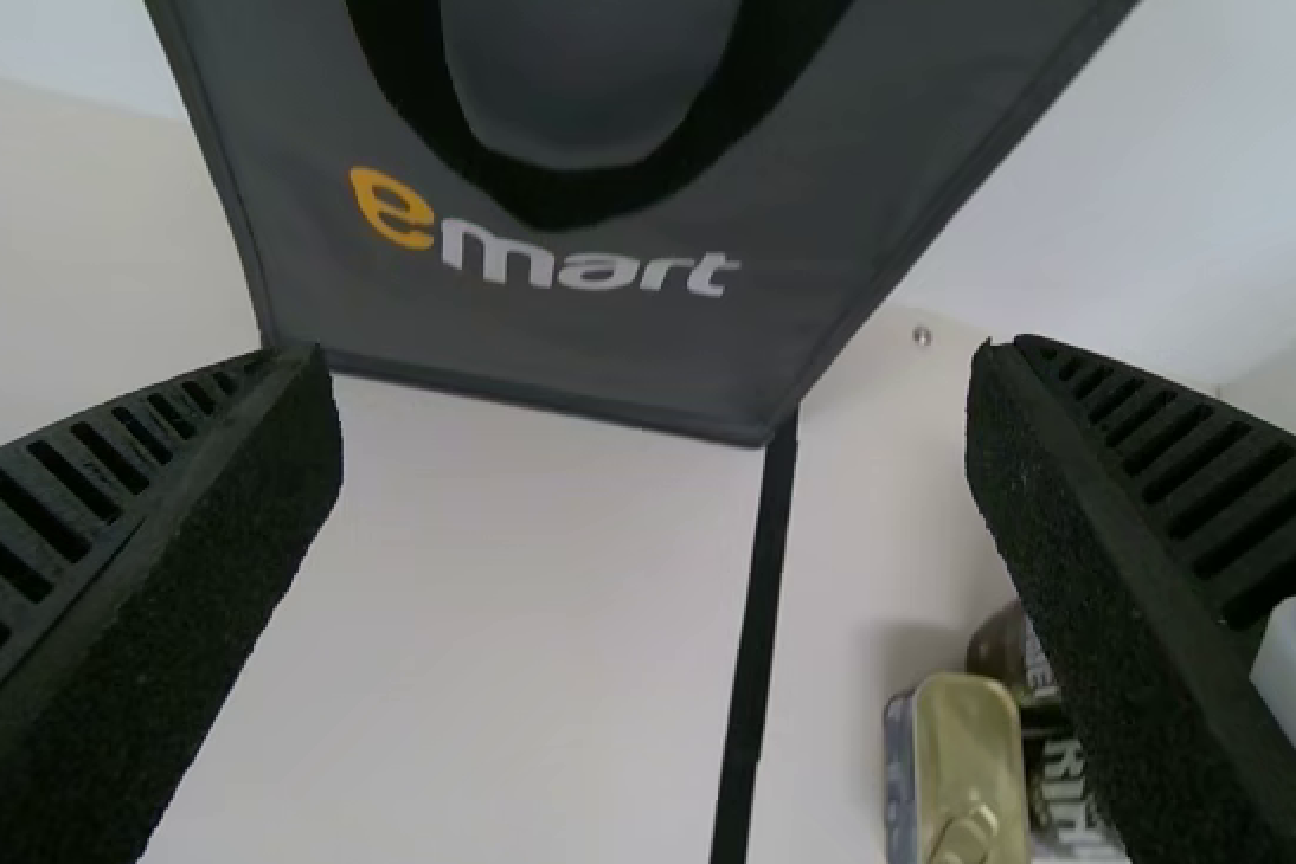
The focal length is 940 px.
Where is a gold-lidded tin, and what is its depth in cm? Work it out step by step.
Position in the image: (958, 810)
Opposite edges: (887, 775), (1022, 775)
Apparent size = 1022 - 887 = 135 px
Physical size: about 6.5 cm
Distance from the camera = focal length * physical size / apparent size = 940 * 6.5 / 135 = 45.3 cm
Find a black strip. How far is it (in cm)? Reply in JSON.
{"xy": [756, 640], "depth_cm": 50.0}
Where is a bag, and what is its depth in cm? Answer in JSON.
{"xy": [593, 60], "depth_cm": 25.5}
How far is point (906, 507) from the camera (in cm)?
55.8
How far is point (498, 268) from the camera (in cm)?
37.8
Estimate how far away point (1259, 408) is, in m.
0.617
